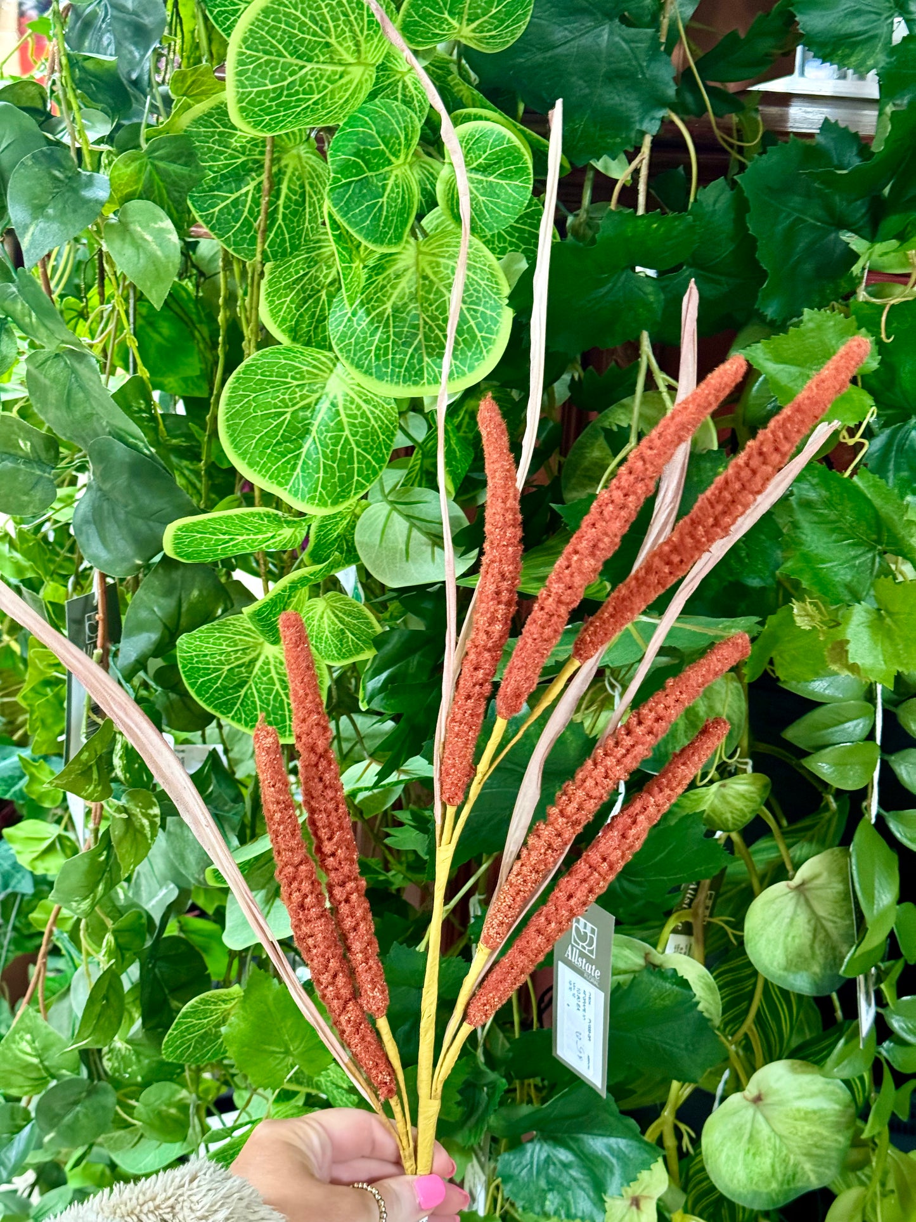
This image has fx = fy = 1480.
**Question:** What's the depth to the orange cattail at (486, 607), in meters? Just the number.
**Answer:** 0.666

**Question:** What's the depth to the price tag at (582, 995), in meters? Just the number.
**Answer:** 0.855

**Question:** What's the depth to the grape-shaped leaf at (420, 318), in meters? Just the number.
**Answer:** 0.778

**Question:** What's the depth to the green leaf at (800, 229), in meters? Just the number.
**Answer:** 0.830

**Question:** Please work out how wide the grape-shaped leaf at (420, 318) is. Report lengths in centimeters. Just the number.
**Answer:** 9.5

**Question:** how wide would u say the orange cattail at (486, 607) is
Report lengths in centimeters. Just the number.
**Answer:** 1.7

